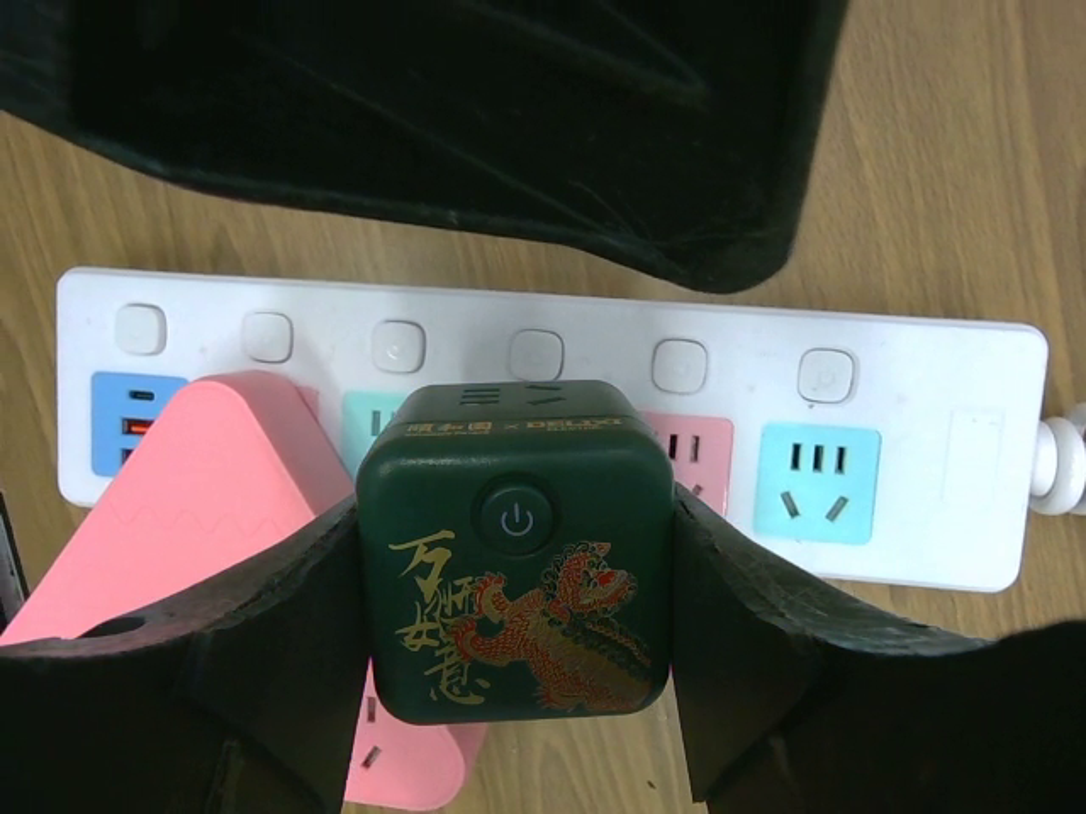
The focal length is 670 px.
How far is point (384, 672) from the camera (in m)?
0.121
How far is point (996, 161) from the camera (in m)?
0.209
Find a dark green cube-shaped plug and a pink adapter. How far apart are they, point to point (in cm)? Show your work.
Dark green cube-shaped plug: pixel (518, 501), depth ≈ 11.4 cm
Pink adapter: pixel (235, 467), depth ≈ 18.0 cm
Offset across the image ≈ 7.9 cm
Depth offset = 18.0 - 11.4 = 6.6 cm
Straight-line distance = √(offset across the image² + depth offset²) = √(7.9² + 6.6²) = 10.3 cm
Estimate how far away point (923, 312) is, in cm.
21.5
